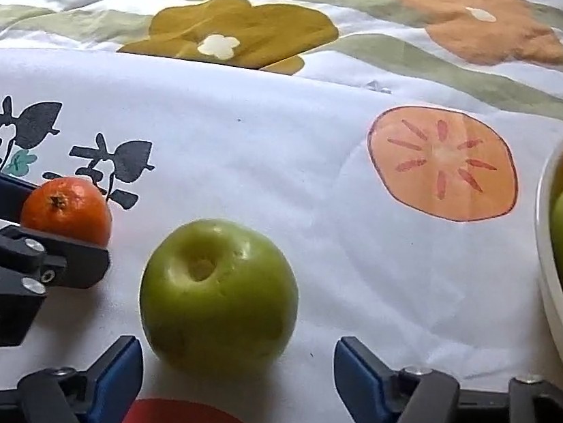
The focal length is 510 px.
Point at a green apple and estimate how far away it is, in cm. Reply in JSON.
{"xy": [218, 295], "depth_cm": 14.7}
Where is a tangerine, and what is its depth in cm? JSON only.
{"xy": [74, 210], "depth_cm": 18.9}
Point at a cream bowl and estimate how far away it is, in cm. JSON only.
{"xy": [561, 325], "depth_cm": 14.9}
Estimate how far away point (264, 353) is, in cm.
15.4
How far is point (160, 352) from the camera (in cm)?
15.8
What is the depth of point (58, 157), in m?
0.248
